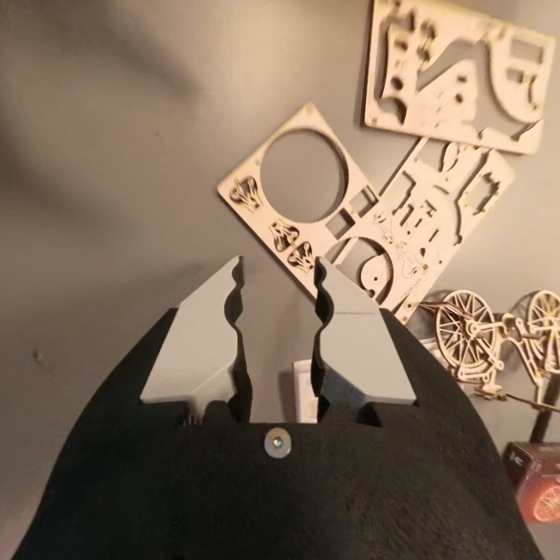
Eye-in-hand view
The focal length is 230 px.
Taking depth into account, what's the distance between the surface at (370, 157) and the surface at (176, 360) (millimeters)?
approx. 194 millimeters
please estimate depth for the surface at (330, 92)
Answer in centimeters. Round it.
approx. 17 centimeters
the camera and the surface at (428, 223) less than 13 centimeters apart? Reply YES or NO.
NO
